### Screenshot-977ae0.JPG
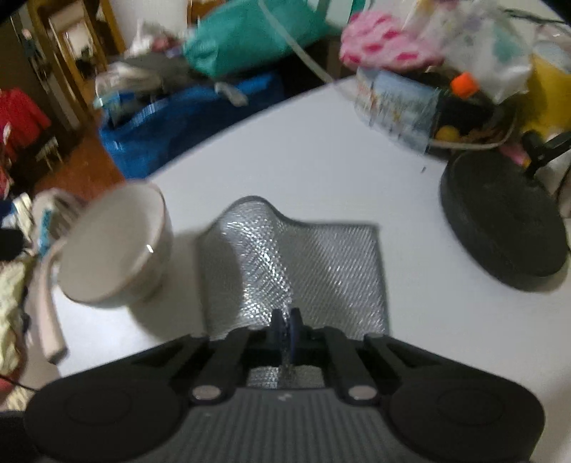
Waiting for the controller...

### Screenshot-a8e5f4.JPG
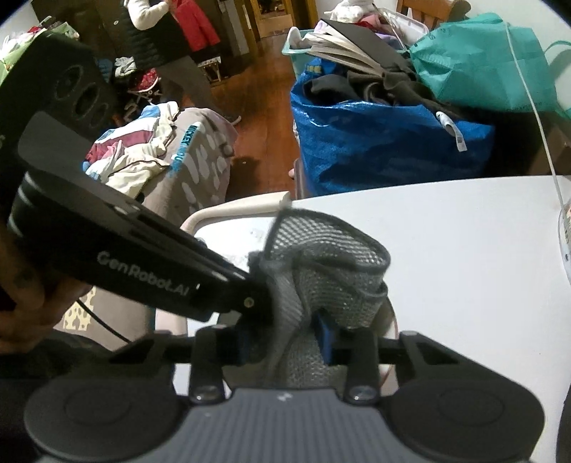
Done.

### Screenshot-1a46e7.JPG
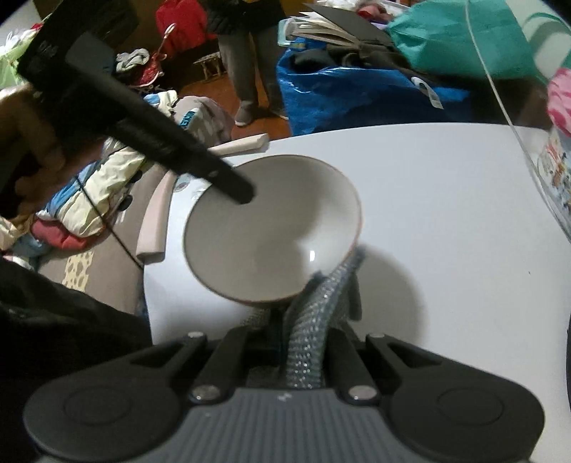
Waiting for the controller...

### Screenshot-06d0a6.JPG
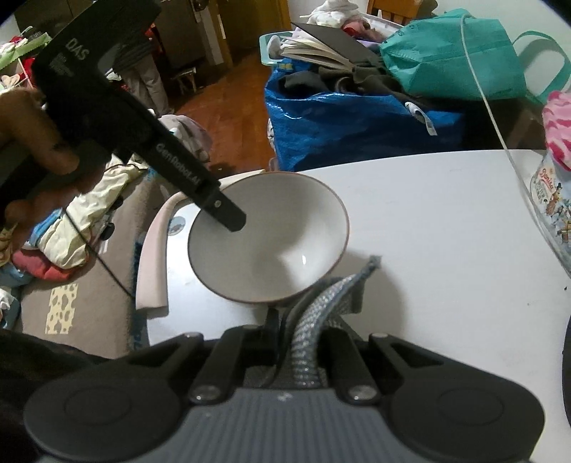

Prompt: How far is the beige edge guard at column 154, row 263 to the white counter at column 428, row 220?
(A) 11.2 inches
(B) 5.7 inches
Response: (A)

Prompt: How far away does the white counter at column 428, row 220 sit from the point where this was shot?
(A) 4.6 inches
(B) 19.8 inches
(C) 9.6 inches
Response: (C)

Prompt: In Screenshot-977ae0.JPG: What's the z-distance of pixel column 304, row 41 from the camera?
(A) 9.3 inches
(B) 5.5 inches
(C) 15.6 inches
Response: (C)

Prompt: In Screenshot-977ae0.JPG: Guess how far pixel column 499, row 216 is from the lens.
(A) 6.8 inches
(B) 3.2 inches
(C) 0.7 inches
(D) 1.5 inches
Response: (A)

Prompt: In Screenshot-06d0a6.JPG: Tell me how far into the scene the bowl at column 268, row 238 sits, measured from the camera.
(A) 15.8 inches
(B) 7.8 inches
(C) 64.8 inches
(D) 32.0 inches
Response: (B)

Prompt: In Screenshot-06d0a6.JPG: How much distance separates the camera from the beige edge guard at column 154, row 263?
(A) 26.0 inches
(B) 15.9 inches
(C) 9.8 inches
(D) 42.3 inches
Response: (C)

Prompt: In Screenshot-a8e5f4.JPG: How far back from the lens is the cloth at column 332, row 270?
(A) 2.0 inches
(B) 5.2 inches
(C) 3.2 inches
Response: (B)

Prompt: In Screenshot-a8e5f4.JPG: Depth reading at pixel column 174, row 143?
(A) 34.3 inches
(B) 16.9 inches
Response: (A)

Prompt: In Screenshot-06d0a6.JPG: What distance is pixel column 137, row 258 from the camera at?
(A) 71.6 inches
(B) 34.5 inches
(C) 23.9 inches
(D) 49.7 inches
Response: (C)

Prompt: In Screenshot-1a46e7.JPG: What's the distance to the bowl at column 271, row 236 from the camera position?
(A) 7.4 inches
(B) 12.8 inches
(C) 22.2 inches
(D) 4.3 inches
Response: (A)

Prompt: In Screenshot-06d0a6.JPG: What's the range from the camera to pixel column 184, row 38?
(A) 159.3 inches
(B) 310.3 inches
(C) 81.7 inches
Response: (C)

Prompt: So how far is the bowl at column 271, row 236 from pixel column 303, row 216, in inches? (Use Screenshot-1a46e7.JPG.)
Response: 1.0 inches

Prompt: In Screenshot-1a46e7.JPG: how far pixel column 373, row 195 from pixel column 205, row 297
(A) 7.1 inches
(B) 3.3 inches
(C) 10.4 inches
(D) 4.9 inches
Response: (A)

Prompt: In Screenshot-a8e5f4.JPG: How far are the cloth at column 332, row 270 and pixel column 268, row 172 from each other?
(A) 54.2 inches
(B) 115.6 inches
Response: (A)

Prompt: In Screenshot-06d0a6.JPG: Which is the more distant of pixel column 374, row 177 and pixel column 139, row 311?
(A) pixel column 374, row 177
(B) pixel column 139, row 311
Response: (A)

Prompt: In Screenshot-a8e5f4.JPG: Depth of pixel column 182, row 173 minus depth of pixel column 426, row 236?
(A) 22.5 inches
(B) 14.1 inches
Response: (A)

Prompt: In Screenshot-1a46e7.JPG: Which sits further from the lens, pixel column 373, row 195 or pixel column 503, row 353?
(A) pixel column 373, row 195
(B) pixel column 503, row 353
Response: (A)

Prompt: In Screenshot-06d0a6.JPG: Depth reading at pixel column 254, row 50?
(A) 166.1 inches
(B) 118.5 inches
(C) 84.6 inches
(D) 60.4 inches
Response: (B)

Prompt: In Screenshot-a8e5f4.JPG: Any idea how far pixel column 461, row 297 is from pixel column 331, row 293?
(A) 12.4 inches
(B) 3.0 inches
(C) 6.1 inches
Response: (C)

